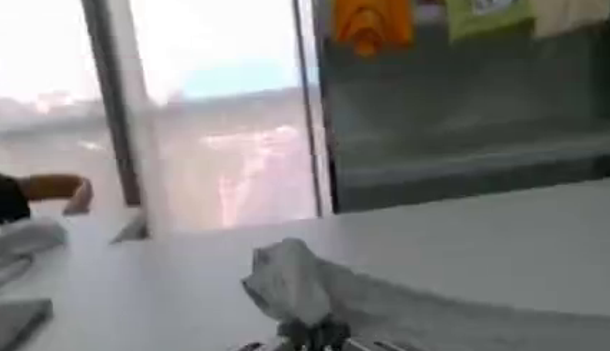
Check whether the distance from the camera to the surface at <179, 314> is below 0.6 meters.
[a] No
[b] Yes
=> b
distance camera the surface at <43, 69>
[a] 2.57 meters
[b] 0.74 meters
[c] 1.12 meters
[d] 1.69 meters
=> d
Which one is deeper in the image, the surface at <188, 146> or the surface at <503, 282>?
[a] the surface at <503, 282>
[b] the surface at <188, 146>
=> b
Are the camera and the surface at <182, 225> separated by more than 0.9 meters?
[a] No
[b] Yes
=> b
